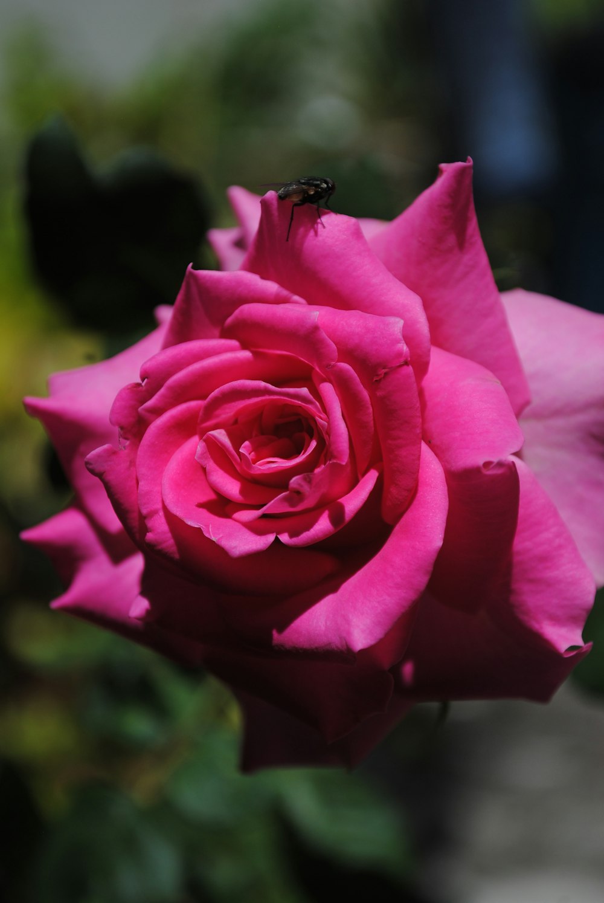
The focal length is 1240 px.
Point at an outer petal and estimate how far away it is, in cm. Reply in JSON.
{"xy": [472, 475], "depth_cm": 18.1}
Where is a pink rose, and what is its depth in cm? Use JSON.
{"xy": [342, 475], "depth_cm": 18.2}
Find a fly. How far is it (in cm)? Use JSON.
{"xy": [306, 194], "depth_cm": 19.4}
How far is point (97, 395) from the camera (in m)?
0.217
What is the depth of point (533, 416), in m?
0.207
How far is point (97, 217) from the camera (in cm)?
28.0
